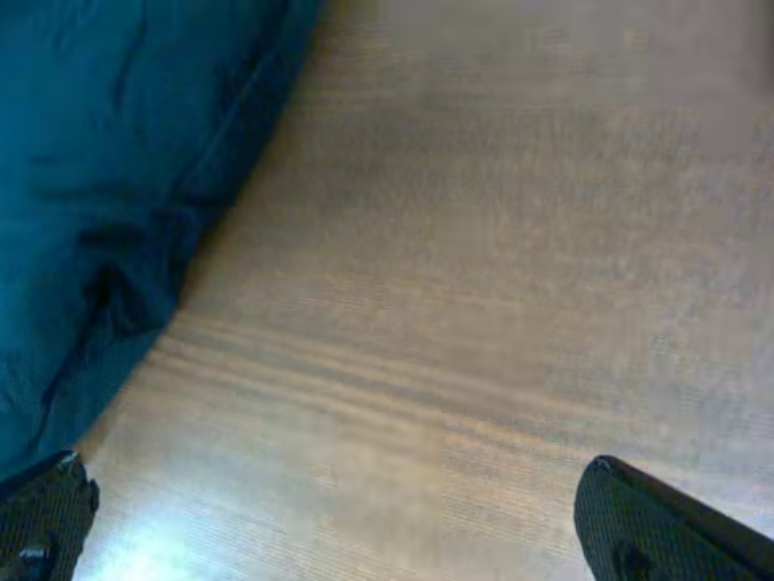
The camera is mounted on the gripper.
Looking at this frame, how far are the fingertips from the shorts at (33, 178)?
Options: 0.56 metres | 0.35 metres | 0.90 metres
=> 0.35 metres
